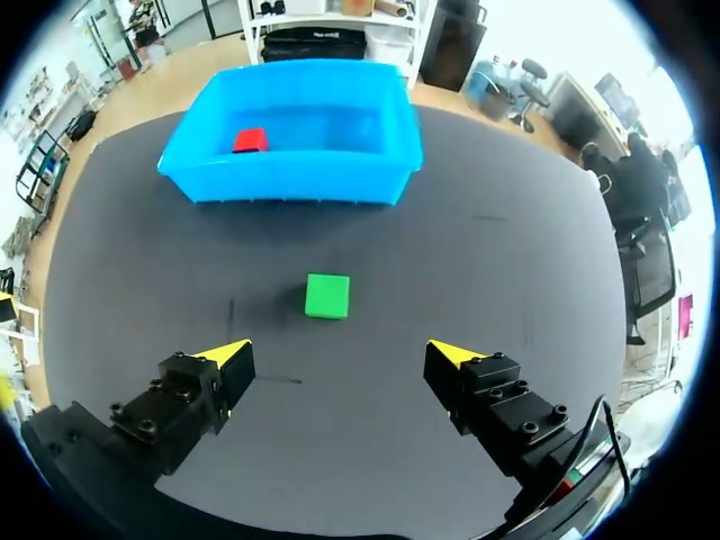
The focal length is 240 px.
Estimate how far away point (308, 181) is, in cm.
19.1
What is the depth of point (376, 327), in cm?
19.3
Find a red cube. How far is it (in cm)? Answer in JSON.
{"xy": [250, 140], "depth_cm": 20.7}
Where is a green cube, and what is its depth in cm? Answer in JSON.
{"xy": [327, 295], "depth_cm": 17.0}
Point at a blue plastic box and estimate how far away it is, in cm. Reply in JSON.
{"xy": [294, 186], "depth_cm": 19.7}
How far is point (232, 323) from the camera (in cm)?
18.6
